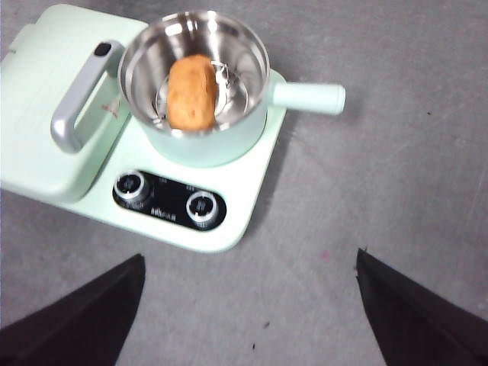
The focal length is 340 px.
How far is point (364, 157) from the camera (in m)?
0.470
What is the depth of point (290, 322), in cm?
39.4
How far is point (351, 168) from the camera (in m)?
0.464
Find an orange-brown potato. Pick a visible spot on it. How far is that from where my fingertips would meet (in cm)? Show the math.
Where the fingertips would meet: at (252, 264), depth ≈ 12.3 cm
Orange-brown potato: at (192, 85), depth ≈ 34.5 cm
Ahead = object depth - fingertip depth = 34.5 - 12.3 = 22.2 cm
Right of the fingertips ≈ -5.9 cm
Down from the fingertips ≈ -12.6 cm
Total distance = sqrt(ahead^2 + right^2 + down^2) = sqrt(22.2^2 + (-5.9)^2 + (-12.6)^2) = 26.2 cm
